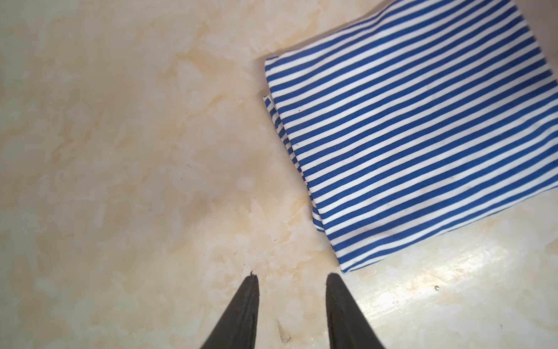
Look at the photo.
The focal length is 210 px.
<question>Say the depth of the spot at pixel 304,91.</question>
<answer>around 0.193 m</answer>
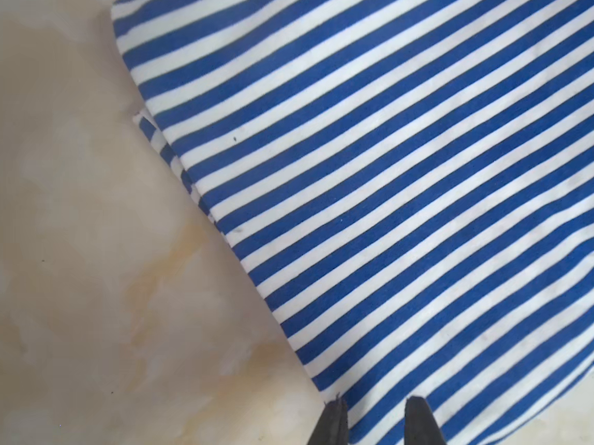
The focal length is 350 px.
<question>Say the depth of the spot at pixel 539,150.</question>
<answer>around 0.116 m</answer>
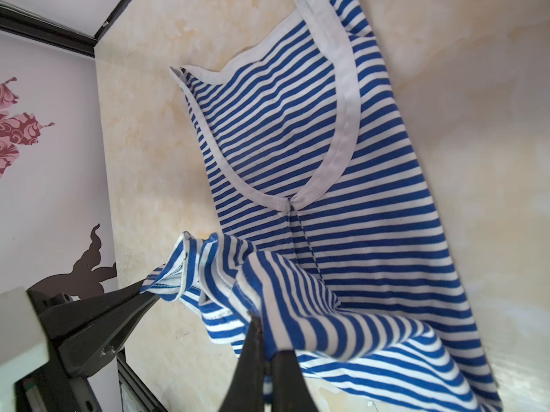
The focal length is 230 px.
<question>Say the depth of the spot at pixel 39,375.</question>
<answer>around 0.150 m</answer>
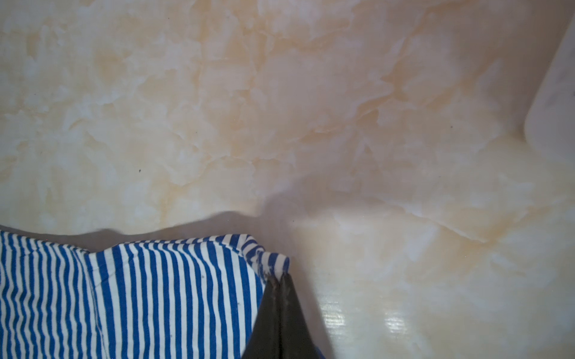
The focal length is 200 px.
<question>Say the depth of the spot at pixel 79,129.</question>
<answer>around 0.154 m</answer>
